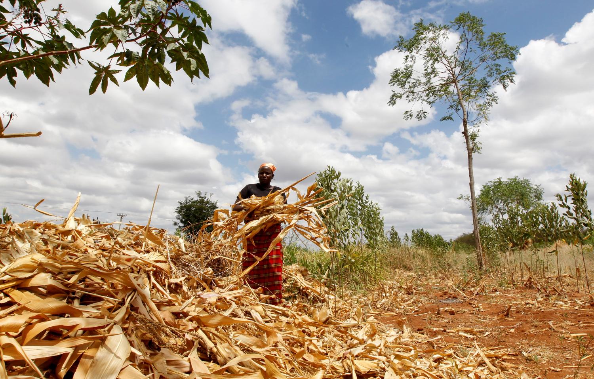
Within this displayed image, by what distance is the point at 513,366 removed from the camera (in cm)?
271

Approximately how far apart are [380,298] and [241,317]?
424cm

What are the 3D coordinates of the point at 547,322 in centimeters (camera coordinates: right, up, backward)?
(297, -157, -408)

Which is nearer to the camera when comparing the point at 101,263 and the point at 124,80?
the point at 101,263

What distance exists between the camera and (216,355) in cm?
142

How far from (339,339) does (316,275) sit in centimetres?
363

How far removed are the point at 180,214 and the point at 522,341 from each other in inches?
534

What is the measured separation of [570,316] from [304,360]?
4.64m

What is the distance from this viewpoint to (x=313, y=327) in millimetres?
2123

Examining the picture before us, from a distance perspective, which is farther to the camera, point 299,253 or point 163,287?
point 299,253

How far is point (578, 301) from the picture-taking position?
5.59 meters

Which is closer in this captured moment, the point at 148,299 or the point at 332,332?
the point at 148,299

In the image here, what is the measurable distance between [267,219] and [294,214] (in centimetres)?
22

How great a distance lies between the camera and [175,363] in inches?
50.1

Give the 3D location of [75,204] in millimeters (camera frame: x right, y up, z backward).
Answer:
(-1313, -92, -2047)

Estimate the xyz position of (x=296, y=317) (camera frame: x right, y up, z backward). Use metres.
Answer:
(0.00, -0.78, -2.11)

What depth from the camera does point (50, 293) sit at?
4.49ft

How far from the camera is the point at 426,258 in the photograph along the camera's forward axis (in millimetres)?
11719

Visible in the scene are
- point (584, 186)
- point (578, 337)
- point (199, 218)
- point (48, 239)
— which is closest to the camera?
point (48, 239)

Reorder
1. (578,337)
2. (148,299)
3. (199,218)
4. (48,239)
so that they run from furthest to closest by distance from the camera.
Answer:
1. (199,218)
2. (578,337)
3. (48,239)
4. (148,299)

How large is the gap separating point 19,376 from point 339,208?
4.27 meters

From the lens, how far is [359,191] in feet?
25.3

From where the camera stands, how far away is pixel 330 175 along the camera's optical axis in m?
4.80
